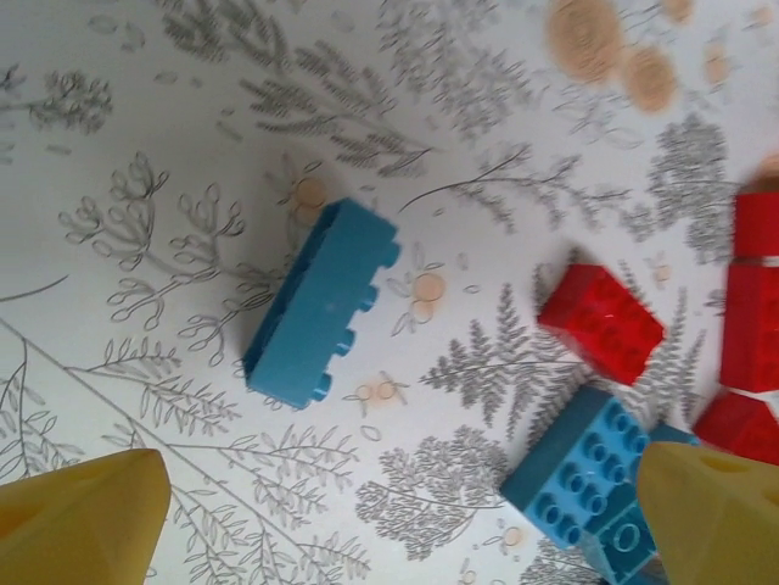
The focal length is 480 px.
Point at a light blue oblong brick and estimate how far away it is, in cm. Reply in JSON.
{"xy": [323, 305], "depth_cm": 14.2}
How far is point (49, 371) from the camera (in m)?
0.146
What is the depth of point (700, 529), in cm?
7.6
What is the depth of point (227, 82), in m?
0.156
